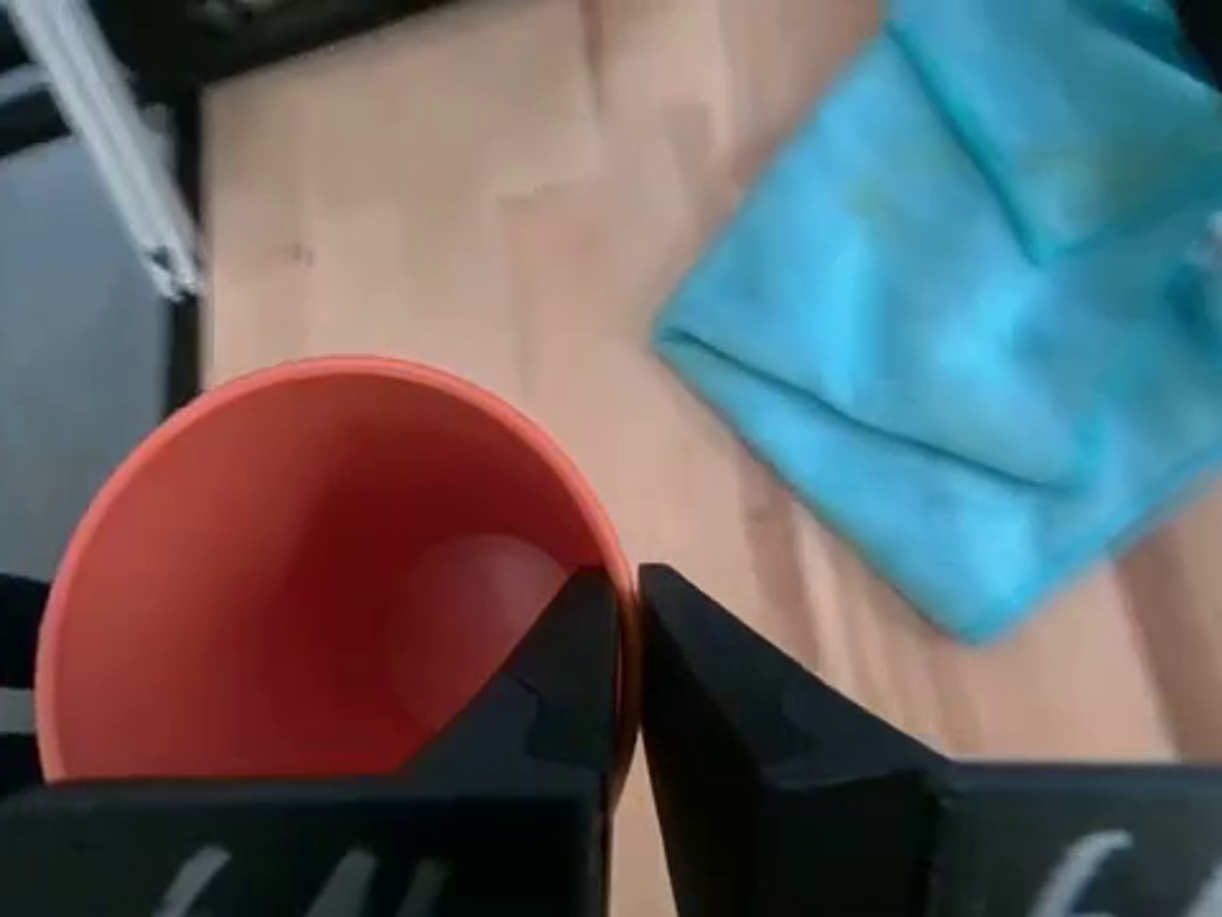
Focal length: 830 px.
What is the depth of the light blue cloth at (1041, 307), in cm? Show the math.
True span ≈ 16.9 cm
Endpoints: (823, 104), (1215, 468)
Apparent span = √((1215 − 823)² + (468 − 104)²) = 535 px
Distance from the camera = focal length × true span ÷ apparent span = 830 × 16.9 ÷ 535 = 26.2 cm
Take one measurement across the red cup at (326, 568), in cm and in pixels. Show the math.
True span ≈ 6.8 cm
Endpoints: (63, 566), (631, 571)
Apparent span = √((631 − 63)² + (571 − 566)²) = 568 px
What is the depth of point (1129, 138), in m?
0.254
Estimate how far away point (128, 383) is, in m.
1.463
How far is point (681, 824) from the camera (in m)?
0.080
